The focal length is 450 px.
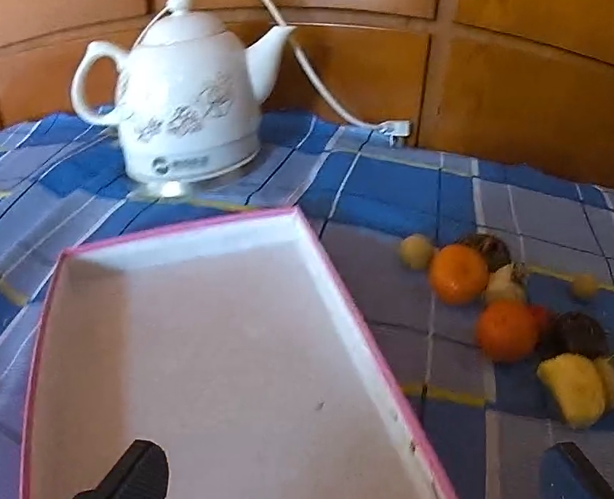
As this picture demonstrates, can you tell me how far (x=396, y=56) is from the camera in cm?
51.0

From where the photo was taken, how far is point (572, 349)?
0.248 m

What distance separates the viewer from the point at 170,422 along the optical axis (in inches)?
8.64

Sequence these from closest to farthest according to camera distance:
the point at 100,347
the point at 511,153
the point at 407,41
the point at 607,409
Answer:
the point at 607,409 < the point at 100,347 < the point at 407,41 < the point at 511,153

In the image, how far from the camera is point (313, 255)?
0.309 metres

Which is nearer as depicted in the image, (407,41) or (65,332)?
(65,332)

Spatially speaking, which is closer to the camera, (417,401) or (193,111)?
(417,401)

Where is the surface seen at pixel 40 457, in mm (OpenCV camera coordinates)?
(-142, 100, 183)

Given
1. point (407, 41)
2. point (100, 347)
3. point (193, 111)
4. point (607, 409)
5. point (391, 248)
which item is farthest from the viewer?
point (407, 41)

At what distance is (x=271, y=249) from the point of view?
344 millimetres

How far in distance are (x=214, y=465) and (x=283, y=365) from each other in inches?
2.89

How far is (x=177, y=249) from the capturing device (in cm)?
33.2

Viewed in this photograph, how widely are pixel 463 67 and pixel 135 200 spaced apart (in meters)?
0.404

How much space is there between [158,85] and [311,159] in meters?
0.192

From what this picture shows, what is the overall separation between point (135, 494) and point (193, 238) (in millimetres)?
260

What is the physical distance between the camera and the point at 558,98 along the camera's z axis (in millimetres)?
477

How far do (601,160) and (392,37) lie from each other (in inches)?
12.53

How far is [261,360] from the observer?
0.839ft

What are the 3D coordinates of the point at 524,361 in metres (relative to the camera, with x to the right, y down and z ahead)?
(0.142, 0.071, 0.260)

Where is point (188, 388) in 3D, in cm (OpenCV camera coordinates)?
(-6.9, 7.6, 23.8)

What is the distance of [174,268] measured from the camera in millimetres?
328

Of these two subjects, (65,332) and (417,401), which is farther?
(65,332)

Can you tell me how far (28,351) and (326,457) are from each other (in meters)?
0.204
